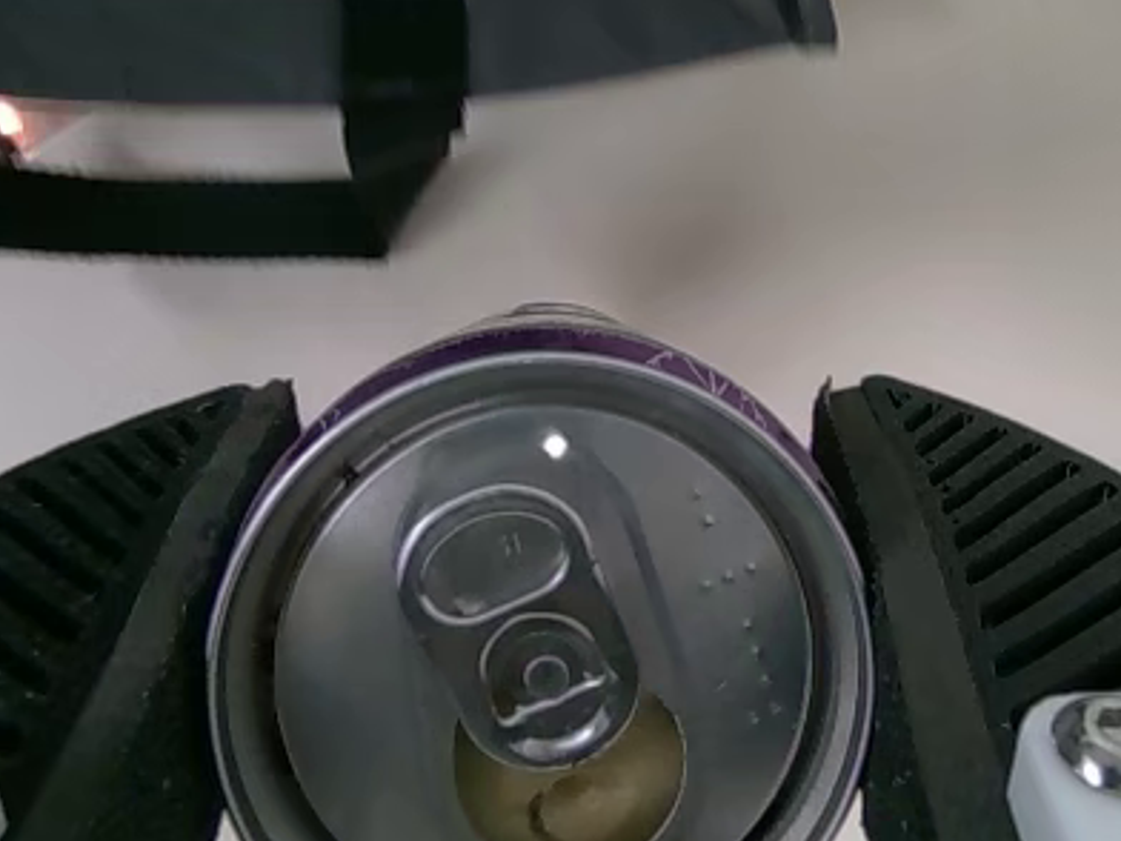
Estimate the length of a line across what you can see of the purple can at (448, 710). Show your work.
Actual span ≈ 5.5 cm
Endpoints: (229, 812), (842, 529)
Span in the image = √((842 − 229)² + (812 − 529)²) = 675 px
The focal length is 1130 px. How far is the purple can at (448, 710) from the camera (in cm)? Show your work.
Distance = focal length × actual span ÷ span in the image = 1130 × 5.5 ÷ 675 = 9.2 cm
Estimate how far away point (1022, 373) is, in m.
0.327
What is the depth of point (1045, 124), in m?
0.336
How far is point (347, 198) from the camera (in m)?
0.326
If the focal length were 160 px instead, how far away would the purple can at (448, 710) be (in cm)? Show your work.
Distance = focal length × actual span ÷ span in the image = 160 × 5.5 ÷ 675 = 1.3 cm
